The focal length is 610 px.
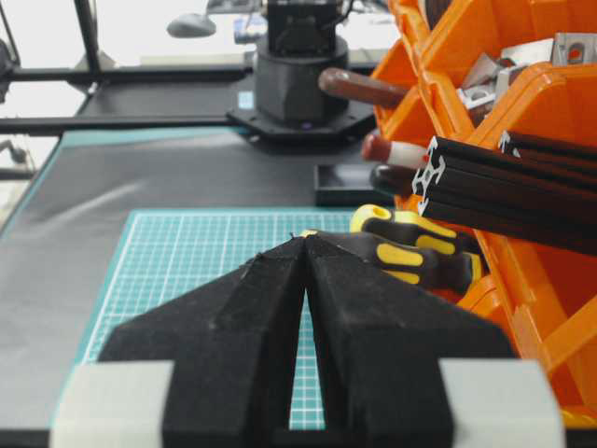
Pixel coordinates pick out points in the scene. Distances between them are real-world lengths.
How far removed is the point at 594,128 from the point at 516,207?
4.4cm

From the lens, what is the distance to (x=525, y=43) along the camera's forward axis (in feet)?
0.961

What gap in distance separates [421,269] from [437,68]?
10.2 cm

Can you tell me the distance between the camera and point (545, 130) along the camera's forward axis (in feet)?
0.686

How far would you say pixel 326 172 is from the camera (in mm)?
631

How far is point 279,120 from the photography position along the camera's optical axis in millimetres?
701

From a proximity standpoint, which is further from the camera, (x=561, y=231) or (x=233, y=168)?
(x=233, y=168)

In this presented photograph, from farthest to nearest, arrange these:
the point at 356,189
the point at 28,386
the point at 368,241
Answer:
1. the point at 356,189
2. the point at 28,386
3. the point at 368,241

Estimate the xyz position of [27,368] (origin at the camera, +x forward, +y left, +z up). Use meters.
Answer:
(0.462, 0.204, -0.103)

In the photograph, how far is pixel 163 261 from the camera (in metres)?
0.552

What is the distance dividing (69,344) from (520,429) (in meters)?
0.465

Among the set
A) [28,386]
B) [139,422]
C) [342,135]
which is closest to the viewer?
[139,422]

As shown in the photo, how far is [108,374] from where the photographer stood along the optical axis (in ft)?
0.231

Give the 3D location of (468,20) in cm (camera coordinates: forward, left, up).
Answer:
(29.3, -8.4, 10.3)

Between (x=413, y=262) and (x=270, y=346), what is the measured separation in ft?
0.756

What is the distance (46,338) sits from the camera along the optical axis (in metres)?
0.484

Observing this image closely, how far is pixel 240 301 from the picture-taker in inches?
3.80

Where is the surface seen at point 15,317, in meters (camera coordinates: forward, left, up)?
(0.503, 0.232, -0.071)

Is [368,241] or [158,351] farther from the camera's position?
[368,241]

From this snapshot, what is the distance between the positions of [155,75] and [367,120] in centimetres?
32.8

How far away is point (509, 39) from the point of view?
296mm

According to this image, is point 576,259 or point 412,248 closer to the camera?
point 576,259

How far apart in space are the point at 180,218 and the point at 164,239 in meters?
0.032
